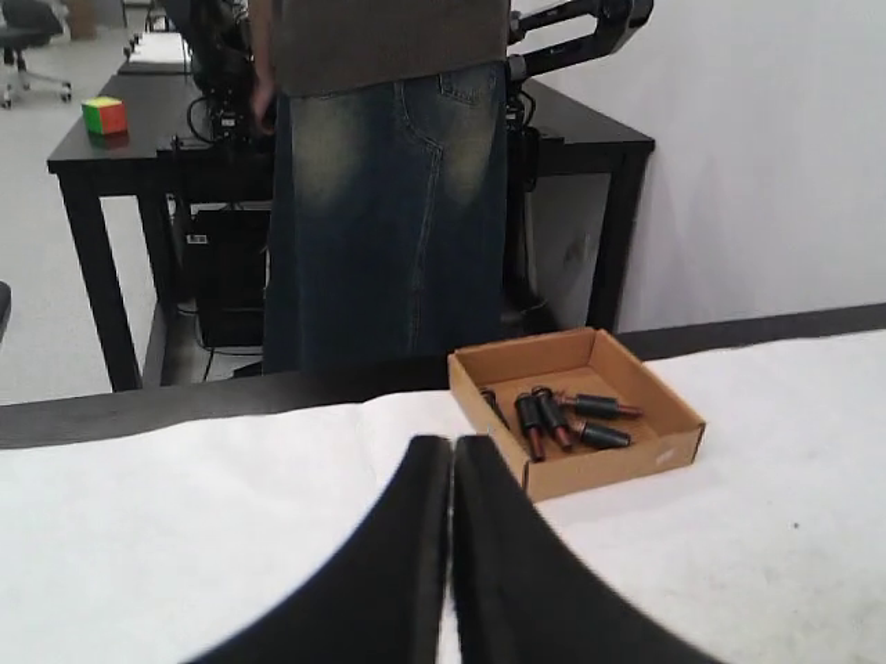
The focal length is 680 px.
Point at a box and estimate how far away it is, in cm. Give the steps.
Location: (669, 453)
Opposite edges: (477, 431), (665, 385)
Size in pixels = sqrt((665 - 477)^2 + (431 - 385)^2) = 194 px
True size ≈ 16.1 cm
Depth = focal length * true size / size in pixels = 680 * 16.1 / 194 = 56.4 cm
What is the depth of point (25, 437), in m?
0.54
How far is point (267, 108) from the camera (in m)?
1.20
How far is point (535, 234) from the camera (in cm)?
212.3
